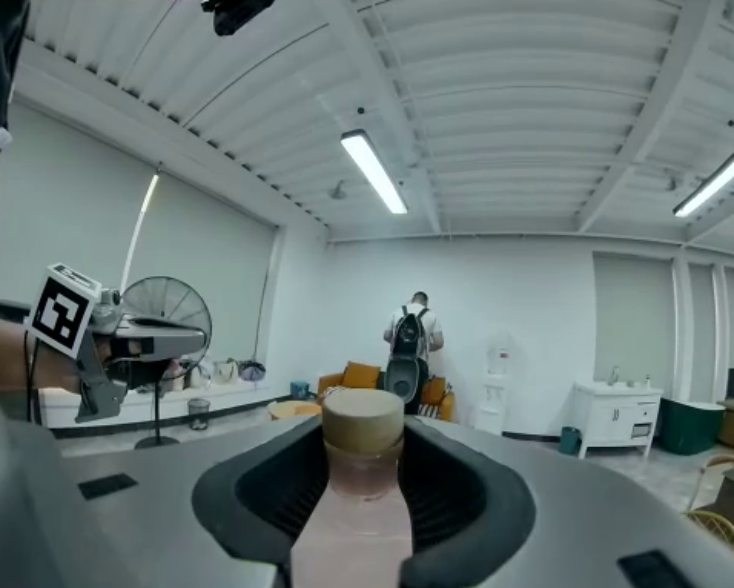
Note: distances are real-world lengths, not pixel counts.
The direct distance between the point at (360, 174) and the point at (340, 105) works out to 960 millimeters.
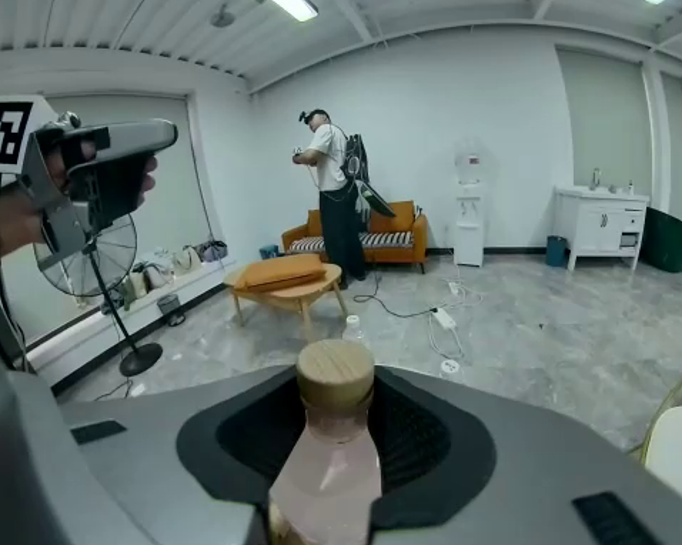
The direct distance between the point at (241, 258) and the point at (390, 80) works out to 3109 millimeters.
